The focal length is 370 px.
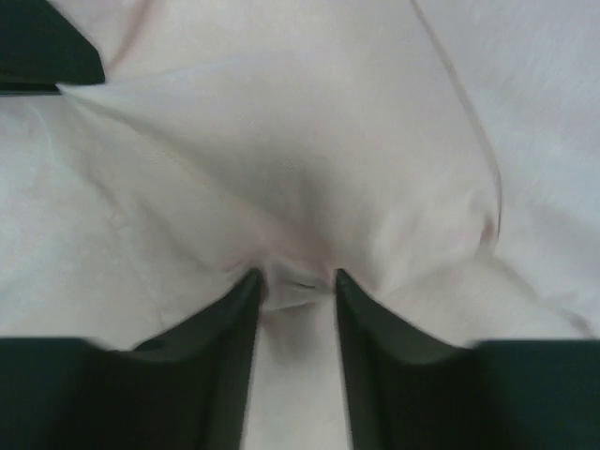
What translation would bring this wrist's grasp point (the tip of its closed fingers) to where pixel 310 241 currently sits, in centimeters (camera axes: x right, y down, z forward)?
(0.6, -1.3, 2.4)

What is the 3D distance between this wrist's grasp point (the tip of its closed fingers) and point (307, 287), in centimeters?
2.8

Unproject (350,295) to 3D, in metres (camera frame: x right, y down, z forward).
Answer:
(0.015, 0.020, 0.111)

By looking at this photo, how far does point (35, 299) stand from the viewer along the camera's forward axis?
193 mm

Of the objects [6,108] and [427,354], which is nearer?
[427,354]

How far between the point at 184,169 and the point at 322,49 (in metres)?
0.08

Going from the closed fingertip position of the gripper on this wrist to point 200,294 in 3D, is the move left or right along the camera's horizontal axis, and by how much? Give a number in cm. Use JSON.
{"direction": "left", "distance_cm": 4.9}

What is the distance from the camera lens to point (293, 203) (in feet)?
0.56

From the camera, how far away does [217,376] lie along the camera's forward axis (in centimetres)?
7.4

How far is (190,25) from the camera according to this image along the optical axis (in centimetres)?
16.5

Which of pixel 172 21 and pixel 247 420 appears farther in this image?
pixel 247 420

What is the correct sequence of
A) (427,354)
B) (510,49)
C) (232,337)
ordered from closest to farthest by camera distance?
(427,354), (232,337), (510,49)

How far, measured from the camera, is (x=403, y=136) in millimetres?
164

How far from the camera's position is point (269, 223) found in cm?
17.4

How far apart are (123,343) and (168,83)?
133 mm

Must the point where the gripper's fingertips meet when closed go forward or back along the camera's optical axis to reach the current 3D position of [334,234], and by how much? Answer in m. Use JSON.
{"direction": "forward", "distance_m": 0.023}

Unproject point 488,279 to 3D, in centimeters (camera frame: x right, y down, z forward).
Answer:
(8.8, 2.4, 17.0)

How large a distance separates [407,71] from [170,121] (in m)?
0.11

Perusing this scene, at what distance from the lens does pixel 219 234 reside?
17.6cm

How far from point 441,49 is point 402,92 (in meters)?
0.02

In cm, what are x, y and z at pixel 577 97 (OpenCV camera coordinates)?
(11.8, -5.6, 15.5)

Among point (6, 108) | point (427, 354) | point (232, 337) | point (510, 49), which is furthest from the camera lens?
point (6, 108)

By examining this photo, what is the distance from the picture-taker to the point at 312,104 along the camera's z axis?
164 mm

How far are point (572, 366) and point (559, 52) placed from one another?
171 mm

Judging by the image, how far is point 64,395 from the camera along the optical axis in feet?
0.11

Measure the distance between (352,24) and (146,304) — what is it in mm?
165
